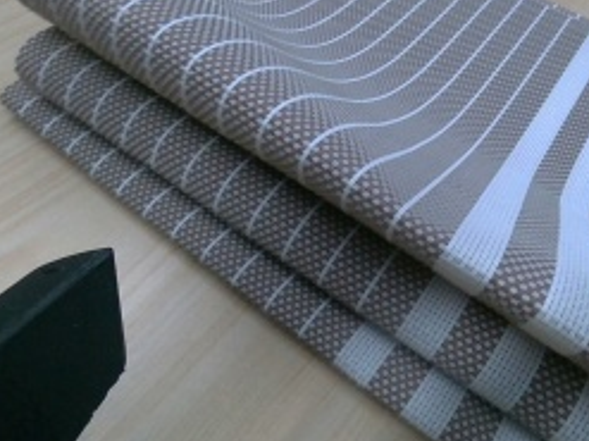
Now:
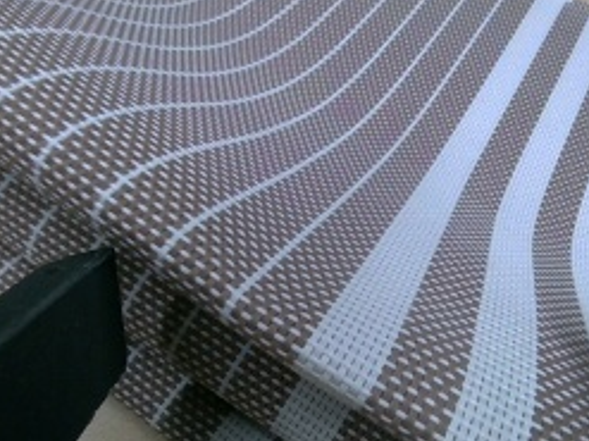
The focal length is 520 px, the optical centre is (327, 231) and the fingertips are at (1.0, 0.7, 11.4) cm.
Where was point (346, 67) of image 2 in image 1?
[432, 84]
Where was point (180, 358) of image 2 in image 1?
[330, 279]
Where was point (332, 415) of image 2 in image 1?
[449, 314]
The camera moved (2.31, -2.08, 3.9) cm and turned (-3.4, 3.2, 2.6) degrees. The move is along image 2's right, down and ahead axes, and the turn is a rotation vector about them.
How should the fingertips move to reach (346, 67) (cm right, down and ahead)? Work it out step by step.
Same point in image 1: (432, 84)
Lens distortion: small
Without the rotation = (432, 84) rotated by (3.4, -3.2, -2.6) degrees = (396, 48)
Shift in x = 396 - 346 = 50 px
Pixels from centre = 396 - 327 = 69 px
Depth = (focal length * move right - pixels from centre * move ahead) / shift = (520 * 2.31 - 69 * 3.9) / 50 = (1201.2 - 269.1) / 50 = 932.1 / 50 = 18.6 cm
Right of the camera = (x - centre x) * depth / focal length = (346 - 327) * 18.6 / 520 = 0.7 cm
Down from the camera = (y - centre y) * depth / focal length = (67 - 231) * 18.6 / 520 = -5.9 cm
From the fingertips = (right, down, depth) - fingertips = (0.7, -5.9, 18.6) - (1.0, 0.7, 11.4) = (-0.3, -6.6, 7.2) cm
Would closing now pinch that exact spot? no
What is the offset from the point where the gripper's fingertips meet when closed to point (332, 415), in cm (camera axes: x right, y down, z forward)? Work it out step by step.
Same point in image 1: (449, 314)
Lens distortion: small
Without the rotation = (449, 314) rotated by (3.4, -3.2, -2.6) degrees = (421, 277)
Shift in y = 277 - 415 = -138 px
Pixels from centre = 277 - 231 = 46 px
Depth = (focal length * move down - pixels from centre * move ahead) / shift = (520 * (-2.08) - 46 * 3.9) / (-138) = (-1081.6 - 179.4) / (-138) = -1261 / (-138) = 9.1 cm
Right of the camera = (x - centre x) * depth / focal length = (332 - 327) * 9.1 / 520 = 0.1 cm
Down from the camera = (y - centre y) * depth / focal length = (415 - 231) * 9.1 / 520 = 3.2 cm
From the fingertips = (right, down, depth) - fingertips = (0.1, 3.2, 9.1) - (1.0, 0.7, 11.4) = (-0.9, 2.5, -2.3) cm
Would closing now pinch that exact spot? maybe
